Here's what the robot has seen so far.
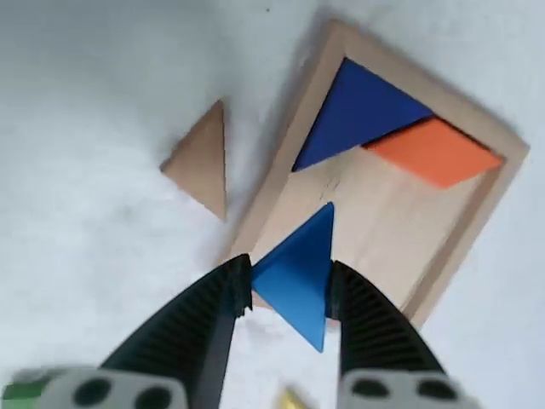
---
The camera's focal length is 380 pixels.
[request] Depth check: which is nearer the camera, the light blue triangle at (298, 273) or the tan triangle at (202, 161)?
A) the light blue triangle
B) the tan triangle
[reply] A) the light blue triangle
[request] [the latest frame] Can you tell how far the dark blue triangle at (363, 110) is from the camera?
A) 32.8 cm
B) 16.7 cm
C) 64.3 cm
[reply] B) 16.7 cm
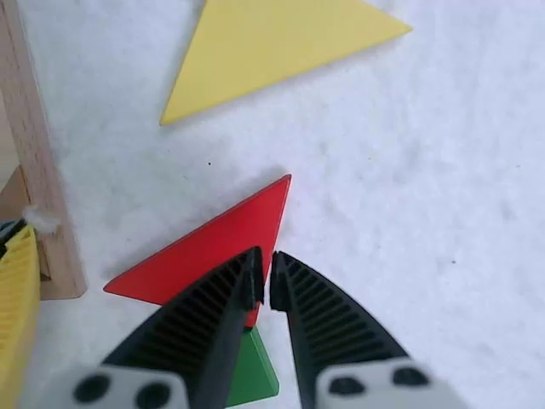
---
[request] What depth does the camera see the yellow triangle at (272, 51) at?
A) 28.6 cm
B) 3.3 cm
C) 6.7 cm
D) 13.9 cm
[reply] D) 13.9 cm
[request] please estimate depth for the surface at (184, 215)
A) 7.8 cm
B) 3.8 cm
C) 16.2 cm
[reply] C) 16.2 cm
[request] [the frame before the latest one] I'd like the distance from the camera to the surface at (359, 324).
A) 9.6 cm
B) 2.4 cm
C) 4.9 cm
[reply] A) 9.6 cm
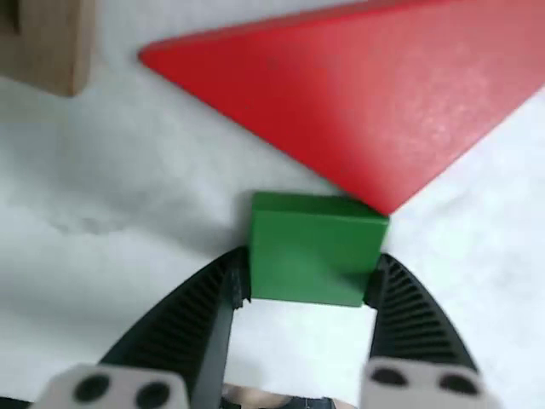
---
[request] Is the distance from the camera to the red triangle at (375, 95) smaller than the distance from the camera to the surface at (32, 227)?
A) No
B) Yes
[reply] B) Yes
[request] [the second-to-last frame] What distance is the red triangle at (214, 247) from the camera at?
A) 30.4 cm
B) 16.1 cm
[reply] B) 16.1 cm
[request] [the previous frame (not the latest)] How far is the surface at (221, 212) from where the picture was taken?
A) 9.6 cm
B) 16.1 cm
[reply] B) 16.1 cm
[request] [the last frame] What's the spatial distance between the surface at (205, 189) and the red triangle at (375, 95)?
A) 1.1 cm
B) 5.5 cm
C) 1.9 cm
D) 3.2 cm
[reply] B) 5.5 cm
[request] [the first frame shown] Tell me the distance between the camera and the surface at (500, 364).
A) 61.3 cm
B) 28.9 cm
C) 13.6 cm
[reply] B) 28.9 cm
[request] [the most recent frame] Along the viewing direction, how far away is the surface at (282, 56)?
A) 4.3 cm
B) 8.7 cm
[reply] B) 8.7 cm
